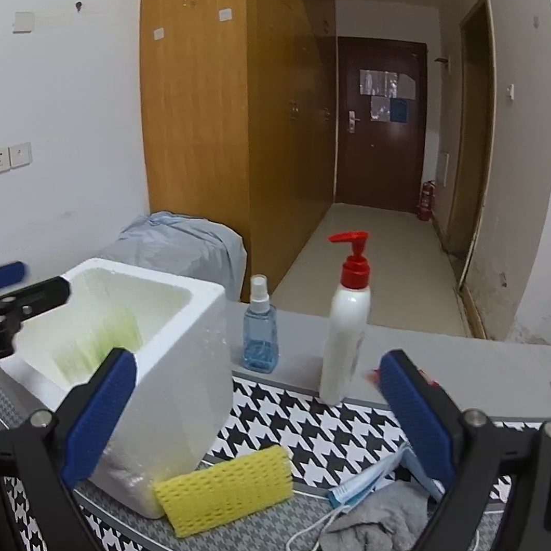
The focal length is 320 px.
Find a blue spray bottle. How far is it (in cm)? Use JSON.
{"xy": [260, 330], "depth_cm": 37.1}
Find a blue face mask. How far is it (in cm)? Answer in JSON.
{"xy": [366, 478], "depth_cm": 22.4}
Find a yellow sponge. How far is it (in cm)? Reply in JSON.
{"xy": [226, 488], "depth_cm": 20.6}
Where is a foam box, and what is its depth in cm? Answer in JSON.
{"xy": [174, 377], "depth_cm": 21.1}
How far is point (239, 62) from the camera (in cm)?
115.2
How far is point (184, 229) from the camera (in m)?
1.456
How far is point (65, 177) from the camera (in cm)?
109.4
